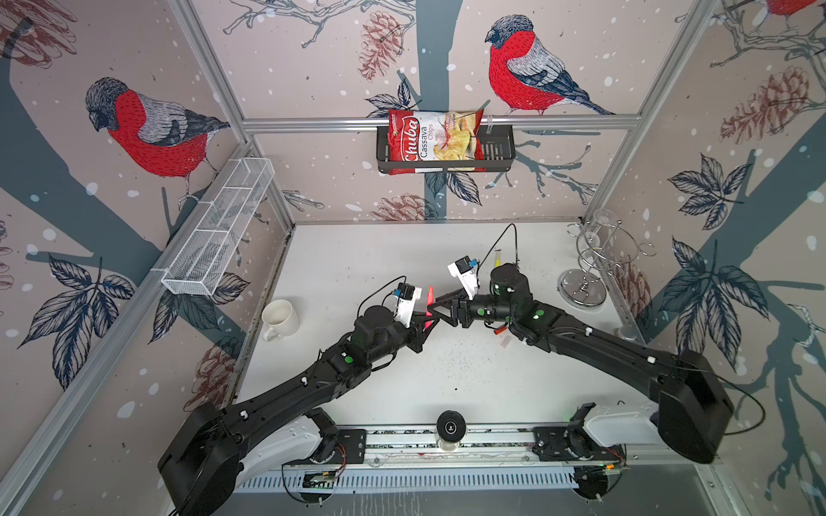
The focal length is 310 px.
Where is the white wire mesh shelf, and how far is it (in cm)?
(200, 263), 71.7 cm
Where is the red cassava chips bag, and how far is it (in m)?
(414, 135), 0.891 m
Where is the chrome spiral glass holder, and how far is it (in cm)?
(608, 248), 114.1 cm
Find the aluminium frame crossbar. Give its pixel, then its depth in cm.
(248, 124), 93.7 cm
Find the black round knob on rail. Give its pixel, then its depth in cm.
(451, 425), 67.2 cm
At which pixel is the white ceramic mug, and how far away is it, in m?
(281, 318), 0.886 m
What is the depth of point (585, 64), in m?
0.86
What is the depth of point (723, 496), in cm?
69.0
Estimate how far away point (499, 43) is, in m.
0.82
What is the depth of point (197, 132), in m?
0.80
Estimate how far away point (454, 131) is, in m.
0.88
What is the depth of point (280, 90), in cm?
89.6
